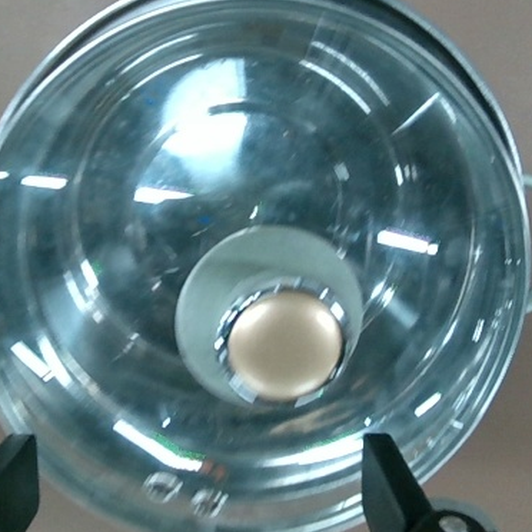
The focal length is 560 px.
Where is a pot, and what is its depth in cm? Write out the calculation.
Location: (25, 145)
Opposite edges: (63, 40), (431, 474)
Apparent size = √((431 - 63)² + (474 - 40)²) = 569 px
Real size ≈ 24.6 cm
Depth = focal length × real size / apparent size = 560 × 24.6 / 569 = 24.2 cm
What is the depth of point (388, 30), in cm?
22.5
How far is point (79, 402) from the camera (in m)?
0.253
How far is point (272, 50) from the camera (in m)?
0.242
